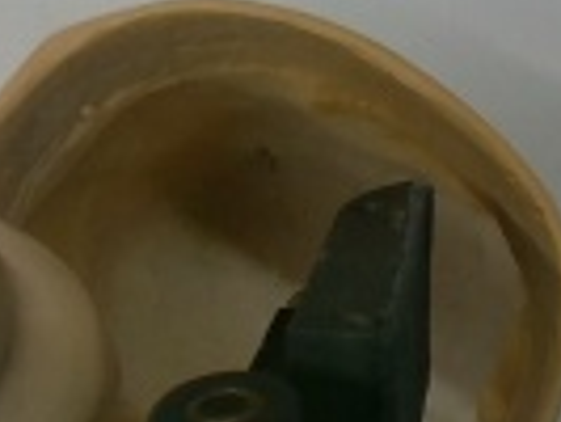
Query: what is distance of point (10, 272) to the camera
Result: 8.5 cm.
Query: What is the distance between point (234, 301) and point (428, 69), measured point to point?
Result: 5.9 cm.
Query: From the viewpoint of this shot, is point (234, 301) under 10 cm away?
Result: No.
